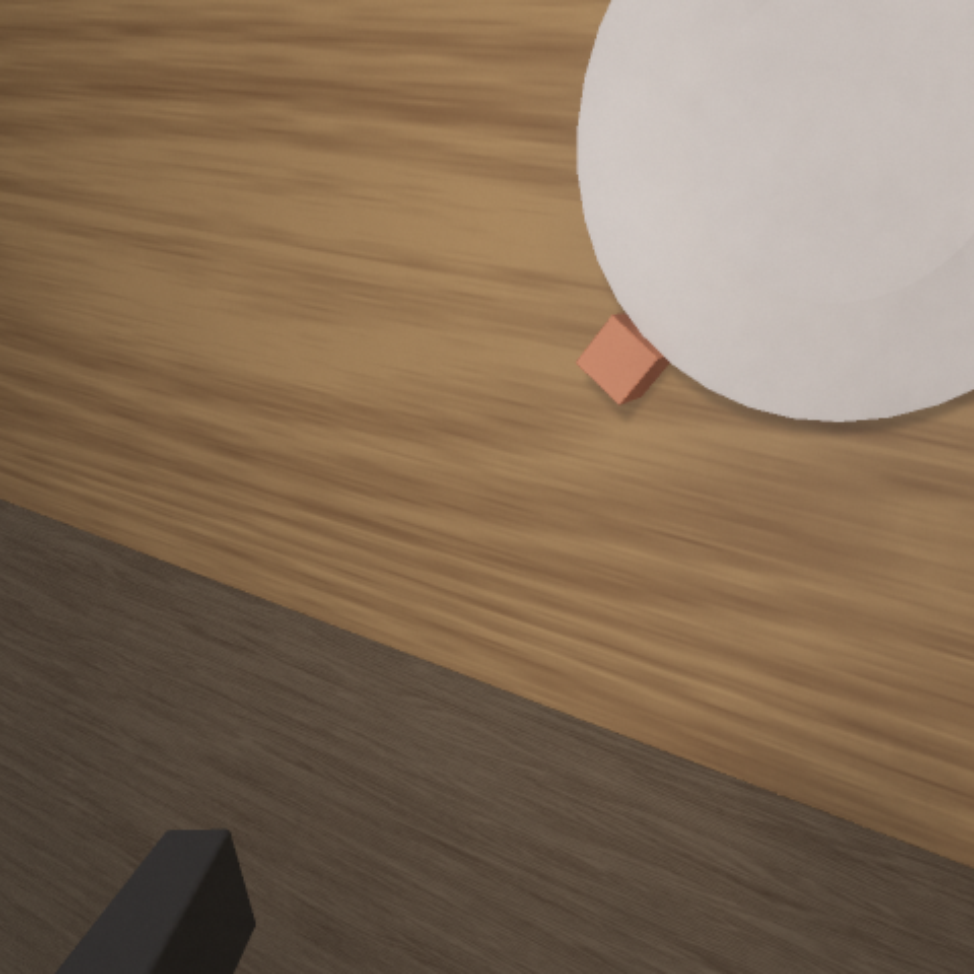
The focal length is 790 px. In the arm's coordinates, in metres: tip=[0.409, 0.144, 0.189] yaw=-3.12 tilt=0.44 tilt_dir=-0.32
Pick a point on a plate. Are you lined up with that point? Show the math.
Plate: at (871, 183)
Where the gripper would land: (868, 453)
Gap right in the picture ≈ -0.004 m
Gap up in the picture ≈ 0.099 m
Picture right, in the arm's axes = (cos(yaw), sin(yaw)) = (cos(-3.12), sin(-3.12)) = (-1.000, -0.022)
Picture up, in the arm's axes = (-sin(yaw), cos(yaw)) = (0.022, -1.000)
Move = gap right * picture right + gap up * picture up = -0.004 * (-1.000, -0.022) + 0.099 * (0.022, -1.000) = (0.006, -0.099) m
Target = tip + move = (0.409, 0.144) + (0.006, -0.099) = (0.415, 0.045) m
Distance to move = sqrt(0.006^2 + (-0.099)^2) = 0.099 m
Lined up (within 0.02 m)? 0.099 >= 0.02, so no
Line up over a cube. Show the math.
Cube: at (621, 360)
Where the gripper would land: (868, 453)
Gap right in the picture ≈ -0.094 m
Gap up in the picture ≈ 0.037 m
Picture right, in the arm's axes = (cos(yaw), sin(yaw)) = (cos(-3.12), sin(-3.12)) = (-1.000, -0.022)
Picture up, in the arm's axes = (-sin(yaw), cos(yaw)) = (0.022, -1.000)
Move = gap right * picture right + gap up * picture up = -0.094 * (-1.000, -0.022) + 0.037 * (0.022, -1.000) = (0.095, -0.035) m
Target = tip + move = (0.409, 0.144) + (0.095, -0.035) = (0.504, 0.109) m
Distance to move = sqrt(0.095^2 + (-0.035)^2) = 0.101 m
Lined up to begin with (within 0.02 m)? 0.101 >= 0.02, so no
